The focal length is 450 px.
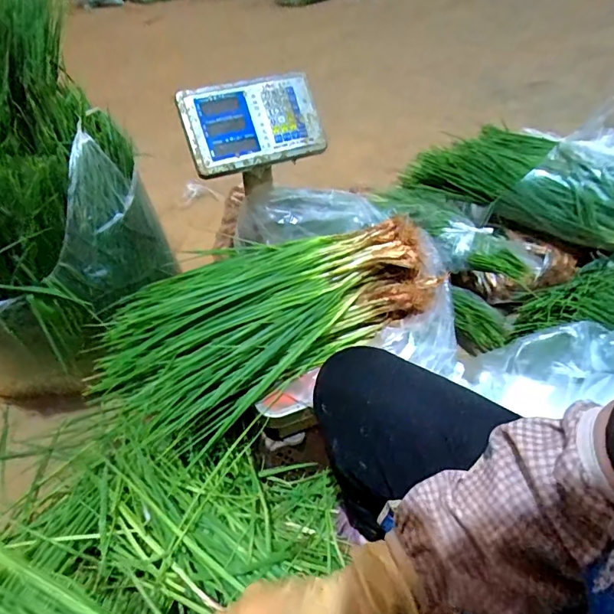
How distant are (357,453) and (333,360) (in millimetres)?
106

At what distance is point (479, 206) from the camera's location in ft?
3.428

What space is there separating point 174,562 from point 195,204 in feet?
3.913

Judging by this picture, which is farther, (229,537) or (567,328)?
(567,328)

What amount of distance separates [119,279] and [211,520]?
0.424 metres

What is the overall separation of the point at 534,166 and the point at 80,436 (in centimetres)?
113.1

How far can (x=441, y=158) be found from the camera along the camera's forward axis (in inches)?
39.61

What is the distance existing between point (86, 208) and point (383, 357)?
51.2cm

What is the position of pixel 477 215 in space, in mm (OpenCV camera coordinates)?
(400, -215, 1064)

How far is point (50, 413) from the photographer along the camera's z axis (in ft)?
3.180

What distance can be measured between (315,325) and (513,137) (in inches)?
26.38

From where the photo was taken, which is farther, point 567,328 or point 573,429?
point 567,328

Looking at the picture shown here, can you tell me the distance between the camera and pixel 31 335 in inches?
27.72

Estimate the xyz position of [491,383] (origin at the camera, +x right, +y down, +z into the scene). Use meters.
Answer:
(0.328, 0.135, 0.803)

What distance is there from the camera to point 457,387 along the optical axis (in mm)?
509

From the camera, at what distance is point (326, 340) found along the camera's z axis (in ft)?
2.421

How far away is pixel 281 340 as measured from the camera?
70.9cm

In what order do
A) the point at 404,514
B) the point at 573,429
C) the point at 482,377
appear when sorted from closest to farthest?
1. the point at 573,429
2. the point at 404,514
3. the point at 482,377

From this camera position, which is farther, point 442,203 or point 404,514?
point 442,203

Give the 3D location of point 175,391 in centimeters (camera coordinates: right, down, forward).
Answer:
(-20.2, 13.0, 69.8)

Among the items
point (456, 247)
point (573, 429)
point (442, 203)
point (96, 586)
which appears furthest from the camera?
point (442, 203)

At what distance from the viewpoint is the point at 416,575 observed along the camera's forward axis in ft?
1.062

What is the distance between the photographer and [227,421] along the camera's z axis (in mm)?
699
